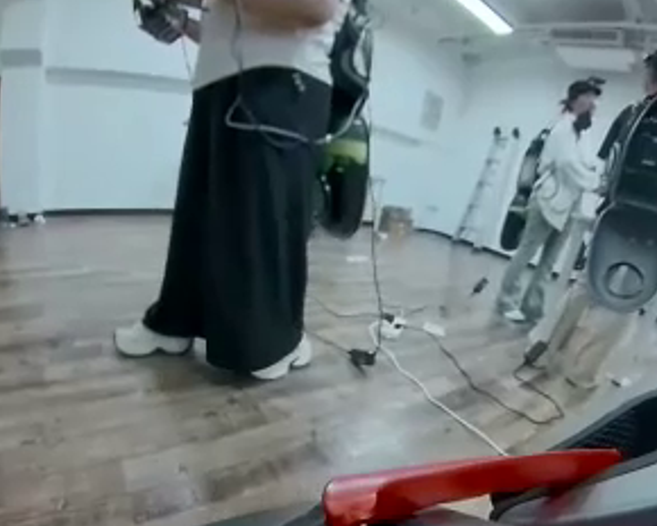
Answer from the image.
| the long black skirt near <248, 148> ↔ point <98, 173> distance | 3.52 m |
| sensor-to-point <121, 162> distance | 3.51 m |
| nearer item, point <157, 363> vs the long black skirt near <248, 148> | the long black skirt near <248, 148> |
